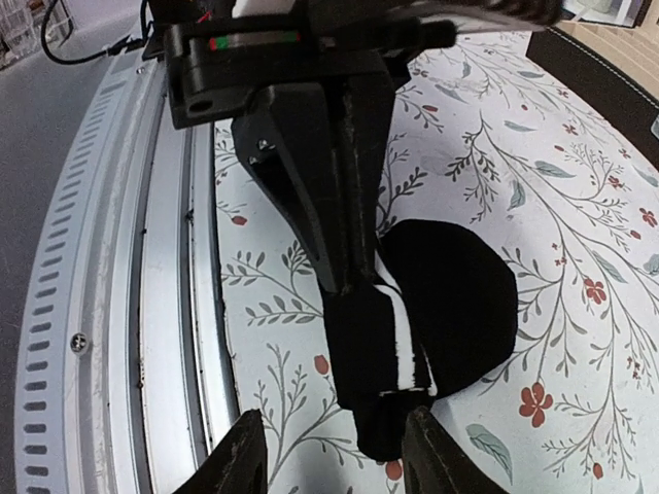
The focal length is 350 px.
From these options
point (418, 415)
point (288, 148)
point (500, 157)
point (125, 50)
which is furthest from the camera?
point (125, 50)

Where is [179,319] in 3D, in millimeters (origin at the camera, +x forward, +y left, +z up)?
(151, 70, -35)

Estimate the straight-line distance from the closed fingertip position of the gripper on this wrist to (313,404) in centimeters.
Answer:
3.9

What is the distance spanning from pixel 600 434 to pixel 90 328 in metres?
0.250

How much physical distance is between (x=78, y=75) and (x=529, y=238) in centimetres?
48.5

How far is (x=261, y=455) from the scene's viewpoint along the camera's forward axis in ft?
0.281

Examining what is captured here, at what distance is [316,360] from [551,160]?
0.200 metres

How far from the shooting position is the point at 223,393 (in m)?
0.132

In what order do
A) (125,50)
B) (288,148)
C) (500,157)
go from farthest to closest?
(125,50)
(500,157)
(288,148)

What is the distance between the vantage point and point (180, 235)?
17.8 centimetres

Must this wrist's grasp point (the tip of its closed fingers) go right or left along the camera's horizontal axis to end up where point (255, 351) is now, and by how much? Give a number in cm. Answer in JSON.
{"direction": "left", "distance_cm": 3.3}

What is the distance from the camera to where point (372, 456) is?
0.360 ft

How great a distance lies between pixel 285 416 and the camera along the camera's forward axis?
127mm

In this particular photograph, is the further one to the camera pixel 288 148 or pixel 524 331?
pixel 524 331

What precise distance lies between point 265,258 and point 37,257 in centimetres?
15.6

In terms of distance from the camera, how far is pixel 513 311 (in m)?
0.139

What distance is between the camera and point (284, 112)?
0.101 m

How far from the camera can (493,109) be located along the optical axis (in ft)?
0.770

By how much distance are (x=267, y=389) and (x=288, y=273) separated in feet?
0.180

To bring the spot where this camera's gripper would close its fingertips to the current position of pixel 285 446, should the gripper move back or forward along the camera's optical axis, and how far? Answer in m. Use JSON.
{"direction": "forward", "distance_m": 0.027}

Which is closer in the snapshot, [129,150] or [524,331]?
[524,331]

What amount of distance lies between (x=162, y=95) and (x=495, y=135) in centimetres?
27.1

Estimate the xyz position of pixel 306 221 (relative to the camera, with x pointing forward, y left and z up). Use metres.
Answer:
(0.142, 0.010, 0.009)

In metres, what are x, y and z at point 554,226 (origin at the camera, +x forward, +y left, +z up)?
(0.173, -0.128, 0.010)

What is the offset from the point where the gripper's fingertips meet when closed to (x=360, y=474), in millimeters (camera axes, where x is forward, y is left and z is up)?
(20, -10, -35)

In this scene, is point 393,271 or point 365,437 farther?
point 393,271

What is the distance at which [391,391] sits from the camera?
10.1cm
